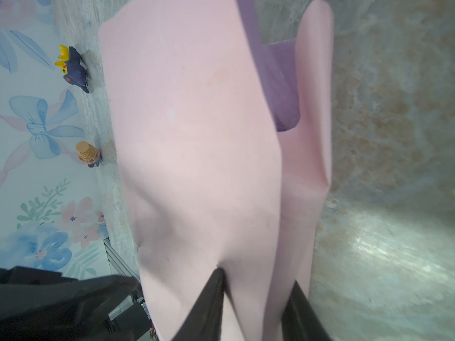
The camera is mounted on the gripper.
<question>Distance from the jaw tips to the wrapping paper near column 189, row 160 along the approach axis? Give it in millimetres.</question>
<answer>9 mm</answer>
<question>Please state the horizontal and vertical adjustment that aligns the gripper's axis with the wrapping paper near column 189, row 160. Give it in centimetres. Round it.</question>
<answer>left: 3 cm / up: 6 cm</answer>
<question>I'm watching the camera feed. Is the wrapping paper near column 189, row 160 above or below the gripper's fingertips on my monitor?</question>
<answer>above</answer>
